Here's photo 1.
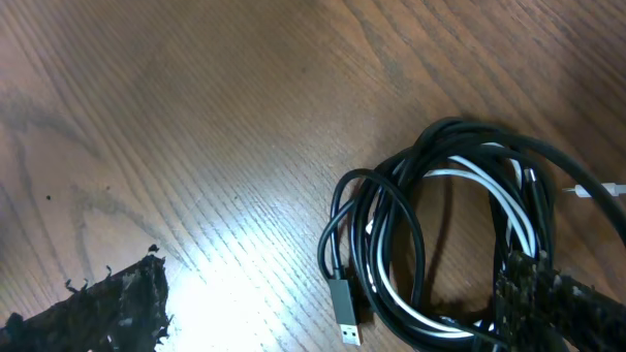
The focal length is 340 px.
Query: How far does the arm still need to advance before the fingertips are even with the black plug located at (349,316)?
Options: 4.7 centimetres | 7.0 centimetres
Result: 7.0 centimetres
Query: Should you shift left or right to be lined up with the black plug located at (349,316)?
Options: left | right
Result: right
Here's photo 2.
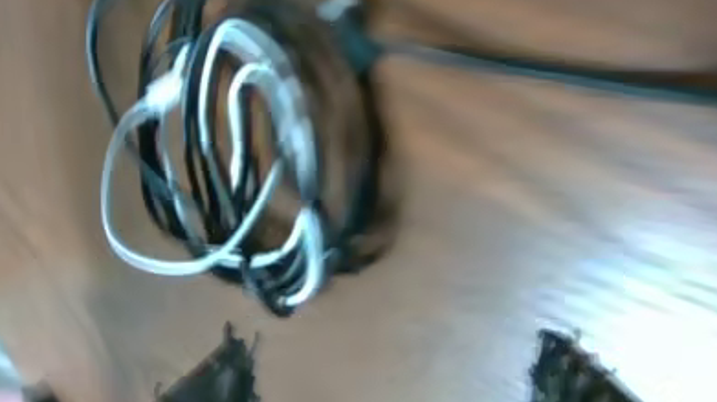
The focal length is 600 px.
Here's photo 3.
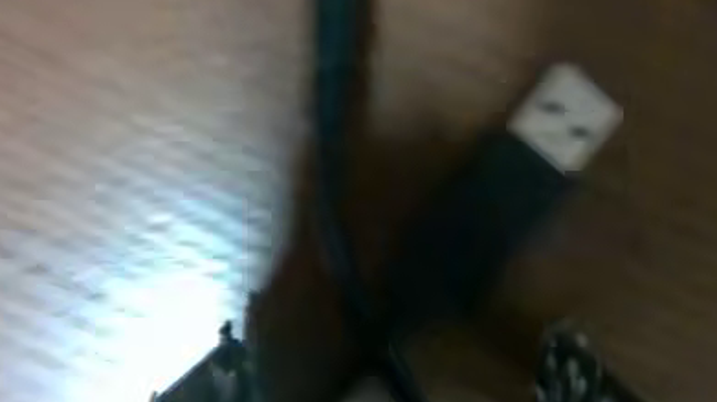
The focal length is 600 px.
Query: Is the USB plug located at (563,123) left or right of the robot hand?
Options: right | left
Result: right
